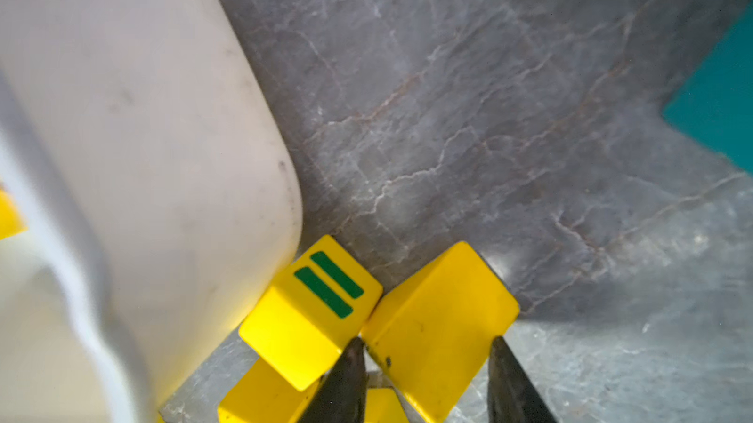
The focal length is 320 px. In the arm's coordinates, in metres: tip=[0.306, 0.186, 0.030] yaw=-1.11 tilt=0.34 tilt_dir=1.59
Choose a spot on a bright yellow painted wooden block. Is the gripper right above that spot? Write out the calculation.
Bright yellow painted wooden block: at (263, 405)
Going straight down, the gripper lands at: (424, 358)
Error right in the picture ~ -0.067 m
Error up in the picture ~ -0.043 m
Picture right, in the arm's axes = (cos(yaw), sin(yaw)) = (cos(-1.11), sin(-1.11)) = (0.445, -0.896)
Picture up, in the arm's axes = (-sin(yaw), cos(yaw)) = (0.896, 0.445)
Move = error right * picture right + error up * picture up = -0.067 * (0.445, -0.896) + (-0.043) * (0.896, 0.445) = (-0.068, 0.041) m
Goal = tip + move = (0.306, 0.186) + (-0.068, 0.041) = (0.238, 0.227) m
Distance to move = sqrt((-0.068)**2 + 0.041**2) = 0.079 m
Lined up (within 0.02 m)? 0.079 >= 0.02, so no
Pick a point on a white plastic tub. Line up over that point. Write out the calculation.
White plastic tub: at (125, 133)
Going straight down, the gripper lands at: (424, 358)
Error right in the picture ~ -0.047 m
Error up in the picture ~ 0.067 m
Picture right, in the arm's axes = (cos(yaw), sin(yaw)) = (cos(-1.11), sin(-1.11)) = (0.445, -0.896)
Picture up, in the arm's axes = (-sin(yaw), cos(yaw)) = (0.896, 0.445)
Move = error right * picture right + error up * picture up = -0.047 * (0.445, -0.896) + 0.067 * (0.896, 0.445) = (0.039, 0.072) m
Goal = tip + move = (0.306, 0.186) + (0.039, 0.072) = (0.345, 0.258) m
Distance to move = sqrt(0.039**2 + 0.072**2) = 0.082 m
Lined up before the move (within 0.02 m)? 0.082 >= 0.02, so no
